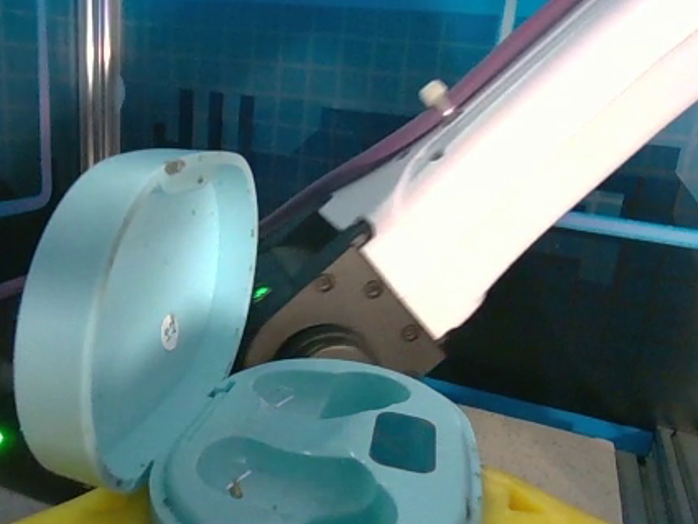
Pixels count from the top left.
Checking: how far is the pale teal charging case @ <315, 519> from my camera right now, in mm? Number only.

71

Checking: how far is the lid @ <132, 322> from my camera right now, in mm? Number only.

81

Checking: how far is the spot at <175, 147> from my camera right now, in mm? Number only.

827

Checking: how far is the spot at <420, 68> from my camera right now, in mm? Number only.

708

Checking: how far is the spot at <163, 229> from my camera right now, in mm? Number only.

86

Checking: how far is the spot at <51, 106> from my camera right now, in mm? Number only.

778

